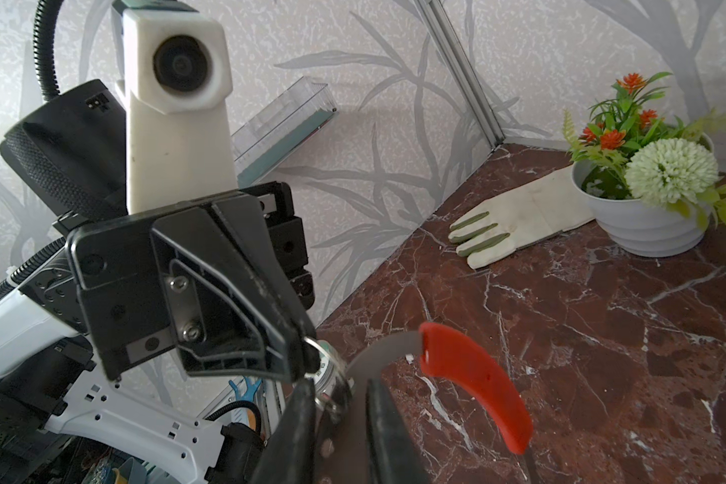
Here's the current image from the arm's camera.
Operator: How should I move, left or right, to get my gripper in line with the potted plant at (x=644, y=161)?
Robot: Right
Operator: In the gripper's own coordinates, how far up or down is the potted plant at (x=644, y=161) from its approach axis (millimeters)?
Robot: Down: 33 mm
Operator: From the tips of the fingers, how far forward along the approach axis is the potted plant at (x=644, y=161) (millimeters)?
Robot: Approx. 252 mm
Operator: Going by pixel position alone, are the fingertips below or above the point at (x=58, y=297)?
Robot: Below
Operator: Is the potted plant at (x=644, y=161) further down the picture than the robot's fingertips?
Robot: No
